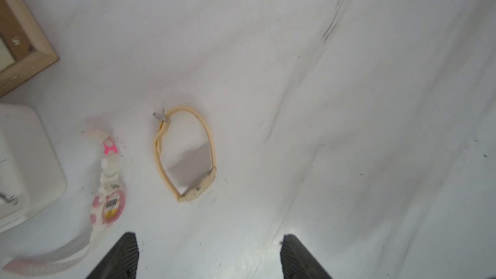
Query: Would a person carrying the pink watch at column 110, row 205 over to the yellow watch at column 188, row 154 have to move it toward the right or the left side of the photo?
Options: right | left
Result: right
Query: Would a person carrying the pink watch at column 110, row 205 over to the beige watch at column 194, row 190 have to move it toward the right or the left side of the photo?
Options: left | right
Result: right
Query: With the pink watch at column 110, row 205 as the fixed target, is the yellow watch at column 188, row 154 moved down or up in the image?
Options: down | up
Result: down
